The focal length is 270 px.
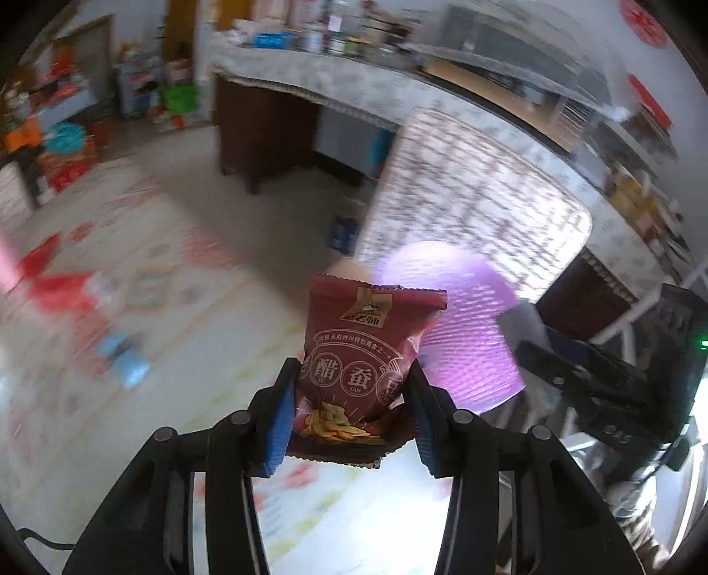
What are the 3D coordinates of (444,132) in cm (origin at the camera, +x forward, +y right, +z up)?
(42.3, 17.2, 30.4)

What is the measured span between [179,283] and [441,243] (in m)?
0.32

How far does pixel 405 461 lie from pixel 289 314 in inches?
6.77

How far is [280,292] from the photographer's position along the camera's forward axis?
269 mm

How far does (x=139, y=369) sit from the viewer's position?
0.17 meters

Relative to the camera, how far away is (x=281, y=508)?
0.15 meters

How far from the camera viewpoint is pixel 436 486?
0.605 ft

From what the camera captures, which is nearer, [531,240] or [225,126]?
[531,240]

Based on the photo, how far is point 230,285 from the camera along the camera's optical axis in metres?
0.26

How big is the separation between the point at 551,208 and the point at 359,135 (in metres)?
1.35

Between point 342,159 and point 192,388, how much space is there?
1.72m

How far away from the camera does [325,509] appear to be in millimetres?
162

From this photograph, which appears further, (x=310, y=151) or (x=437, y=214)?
(x=310, y=151)

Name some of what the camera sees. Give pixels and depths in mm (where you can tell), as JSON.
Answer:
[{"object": "red box", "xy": [58, 288]}, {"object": "blue roll", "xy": [128, 358], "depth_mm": 174}, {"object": "dark red snack packet", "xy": [363, 350], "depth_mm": 101}, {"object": "purple perforated basket", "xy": [460, 319]}, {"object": "cluttered counter", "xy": [354, 75], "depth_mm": 685}, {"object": "patterned tablecloth", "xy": [133, 310], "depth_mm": 217}]

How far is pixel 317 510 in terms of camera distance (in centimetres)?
16.0

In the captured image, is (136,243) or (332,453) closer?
(332,453)

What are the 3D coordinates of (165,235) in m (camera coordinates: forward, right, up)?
(0.278, -0.237, 0.075)

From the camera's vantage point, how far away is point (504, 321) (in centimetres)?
16.8
